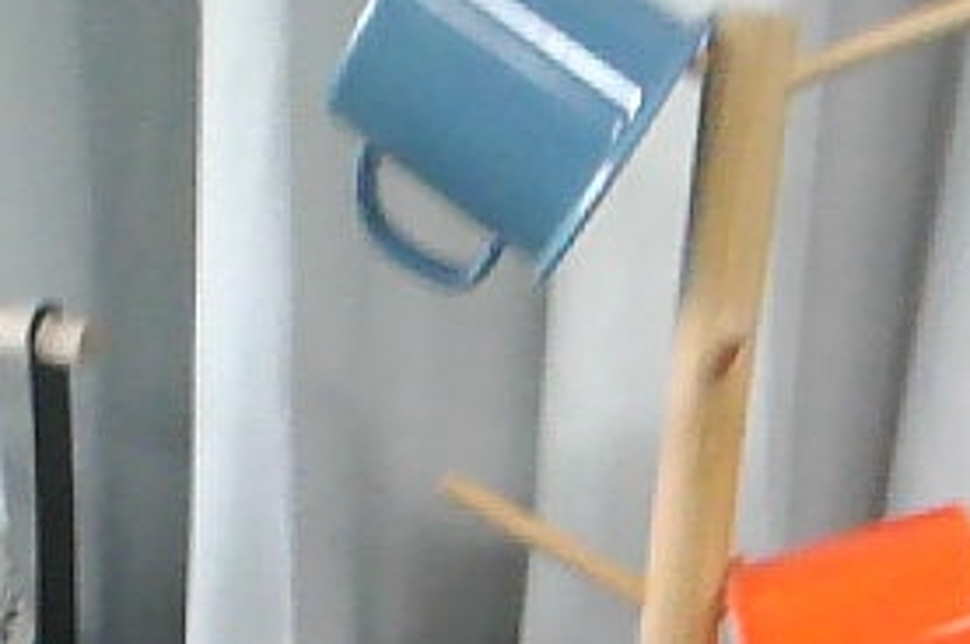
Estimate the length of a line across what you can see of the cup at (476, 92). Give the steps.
Actual size ≈ 6.8 cm
Edges: (360, 14), (610, 182)
Size in the image = √((610 − 360)² + (182 − 14)²) = 301 px
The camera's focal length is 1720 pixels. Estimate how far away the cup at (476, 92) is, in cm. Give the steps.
Distance = focal length × actual size ÷ size in the image = 1720 × 6.8 ÷ 301 = 38.9 cm
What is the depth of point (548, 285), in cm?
64.6
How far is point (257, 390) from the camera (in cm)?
64.0
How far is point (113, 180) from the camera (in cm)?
66.5
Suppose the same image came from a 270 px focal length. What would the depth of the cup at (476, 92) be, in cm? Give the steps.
Distance = focal length × actual size ÷ size in the image = 270 × 6.8 ÷ 301 = 6.1 cm
